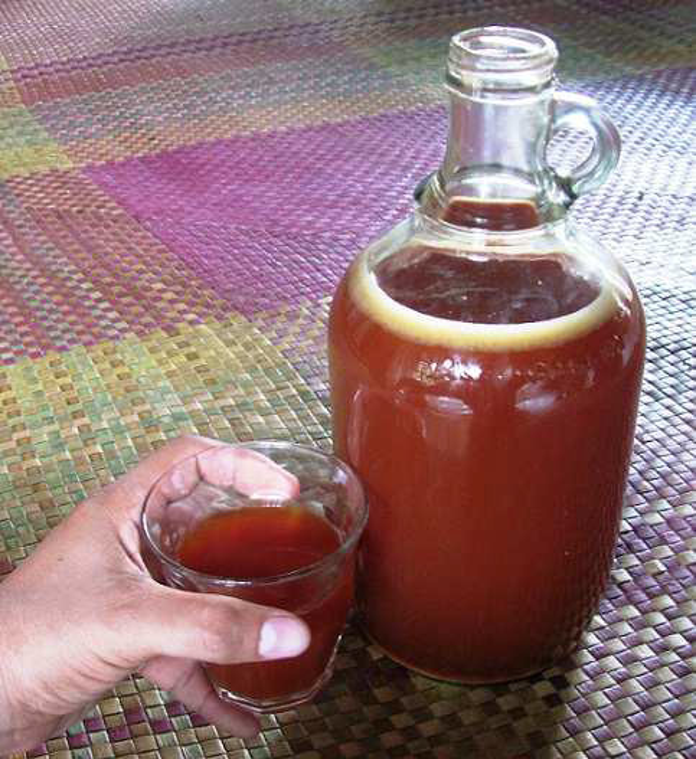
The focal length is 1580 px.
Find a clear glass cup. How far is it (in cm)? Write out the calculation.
Position in the image: (268, 585)
Endpoints: (239, 447), (306, 700)
Span in the image = √((306 − 239)² + (700 − 447)²) = 262 px
True span ≈ 10.3 cm
Depth = focal length × true span / span in the image = 1580 × 10.3 / 262 = 62.1 cm
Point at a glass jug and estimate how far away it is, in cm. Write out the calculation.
Position in the image: (490, 385)
Endpoints: (473, 679), (507, 28)
Span in the image = √((507 − 473)² + (679 − 28)²) = 652 px
True span ≈ 24.0 cm
Depth = focal length × true span / span in the image = 1580 × 24.0 / 652 = 58.2 cm
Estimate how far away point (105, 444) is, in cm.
78.2
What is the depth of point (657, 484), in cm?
73.7
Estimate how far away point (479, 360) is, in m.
0.563
